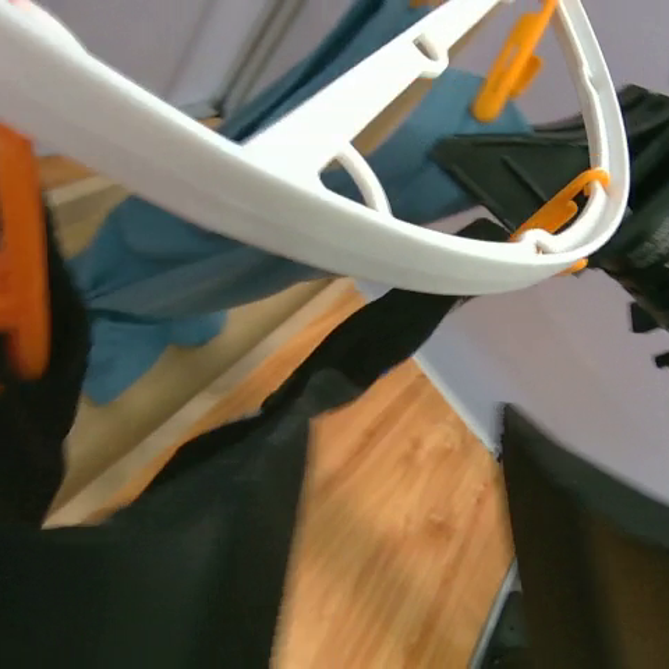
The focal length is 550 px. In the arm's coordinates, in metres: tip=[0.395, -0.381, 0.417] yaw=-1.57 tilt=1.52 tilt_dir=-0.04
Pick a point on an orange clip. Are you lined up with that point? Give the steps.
Orange clip: pixel (517, 63)
Spot straight below the gripper: (84, 616)
Offset right in the picture ~ 0.048 m
Offset up in the picture ~ 0.209 m
Picture right, in the arm's axes = (cos(yaw), sin(yaw)) = (cos(-1.57), sin(-1.57)) = (0.001, -1.000)
Picture up, in the arm's axes = (-sin(yaw), cos(yaw)) = (1.000, 0.001)
Move = offset right * picture right + offset up * picture up = 0.048 * (0.001, -1.000) + 0.209 * (1.000, 0.001) = (0.209, -0.048) m
New position = tip + move = (0.395, -0.381) + (0.209, -0.048) = (0.604, -0.429) m
Length of the move = sqrt(0.209**2 + (-0.048)**2) = 0.214 m
Lined up (within 0.02 m)? 0.214 >= 0.02, so no
